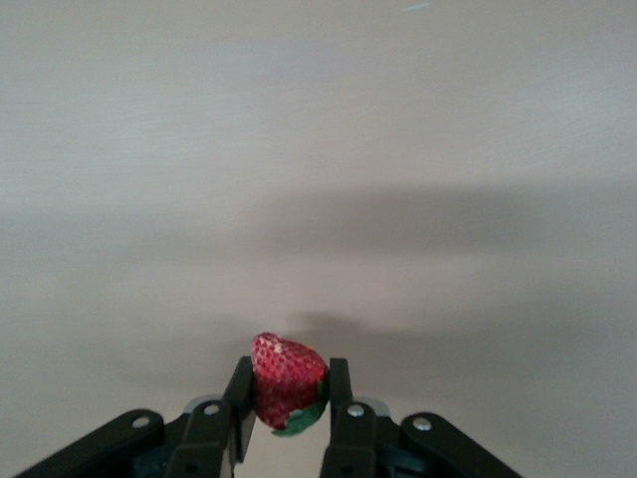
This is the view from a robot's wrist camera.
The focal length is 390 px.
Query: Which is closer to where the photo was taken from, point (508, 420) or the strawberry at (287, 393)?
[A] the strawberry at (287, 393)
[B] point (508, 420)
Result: A
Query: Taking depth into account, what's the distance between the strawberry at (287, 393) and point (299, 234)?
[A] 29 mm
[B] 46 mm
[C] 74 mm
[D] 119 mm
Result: C
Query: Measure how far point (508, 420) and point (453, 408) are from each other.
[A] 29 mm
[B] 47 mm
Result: A
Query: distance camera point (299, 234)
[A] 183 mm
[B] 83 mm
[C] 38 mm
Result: A
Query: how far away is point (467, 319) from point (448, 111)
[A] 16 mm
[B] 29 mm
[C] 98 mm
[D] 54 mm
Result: C
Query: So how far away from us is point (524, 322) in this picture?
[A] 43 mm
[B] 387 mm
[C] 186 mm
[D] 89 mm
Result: C
